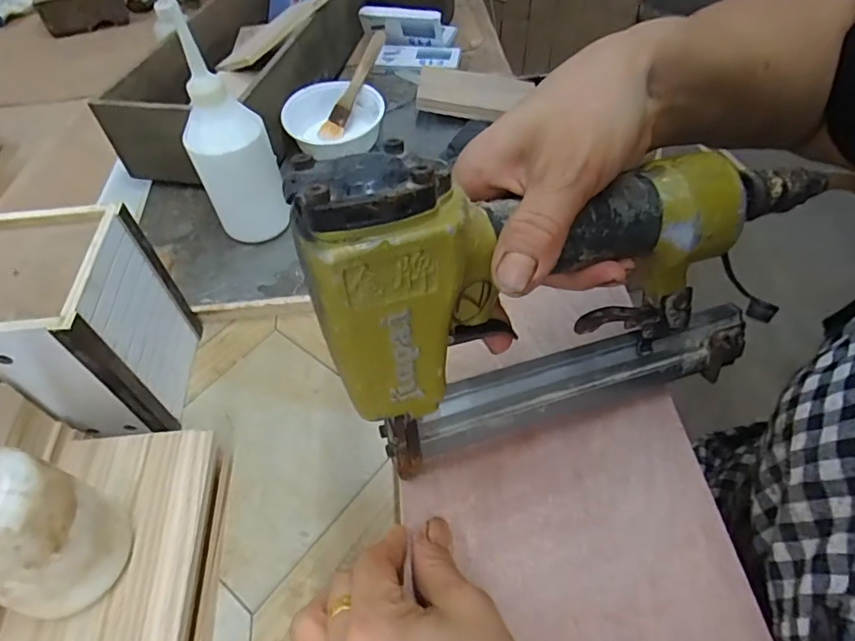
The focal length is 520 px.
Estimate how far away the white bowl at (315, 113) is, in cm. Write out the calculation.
Opposite edges: (280, 114), (384, 114)
True span ≈ 12.2 cm
Apparent span = 384 − 280 = 104 px
Distance = focal length × true span ÷ apparent span = 520 × 12.2 ÷ 104 = 61.0 cm
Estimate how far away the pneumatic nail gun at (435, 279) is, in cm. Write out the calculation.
Opposite edges: (321, 331), (827, 174)
True span ≈ 24.7 cm
Apparent span = √((827 − 321)² + (331 − 174)²) = 530 px
Distance = focal length × true span ÷ apparent span = 520 × 24.7 ÷ 530 = 24.2 cm
